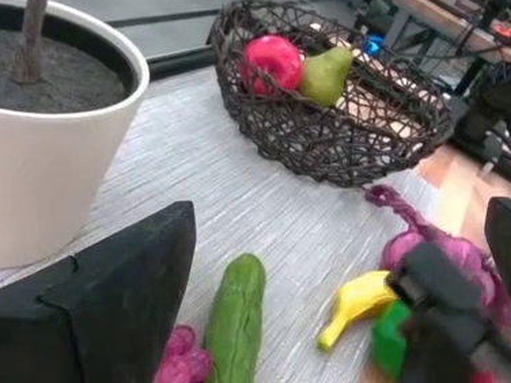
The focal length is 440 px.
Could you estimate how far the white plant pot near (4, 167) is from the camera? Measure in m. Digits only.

0.22

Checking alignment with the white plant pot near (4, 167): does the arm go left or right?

left

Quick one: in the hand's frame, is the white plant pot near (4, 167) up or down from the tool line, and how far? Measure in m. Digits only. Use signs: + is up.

-0.03

